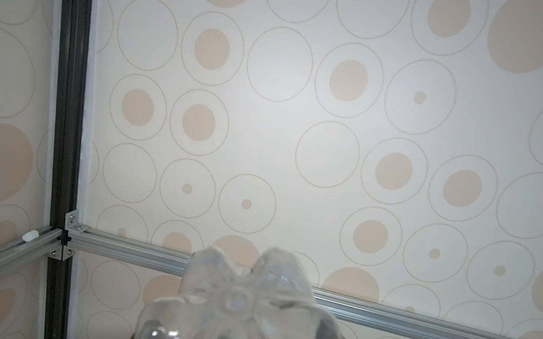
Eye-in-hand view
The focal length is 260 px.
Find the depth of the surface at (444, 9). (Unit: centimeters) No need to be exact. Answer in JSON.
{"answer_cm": 43}
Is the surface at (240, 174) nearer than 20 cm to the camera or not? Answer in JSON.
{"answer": false}
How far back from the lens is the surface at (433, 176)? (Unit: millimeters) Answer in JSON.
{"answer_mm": 465}
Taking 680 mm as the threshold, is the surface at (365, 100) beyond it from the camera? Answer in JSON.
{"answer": false}
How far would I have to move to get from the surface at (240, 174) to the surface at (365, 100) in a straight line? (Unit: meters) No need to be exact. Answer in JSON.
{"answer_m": 0.23}
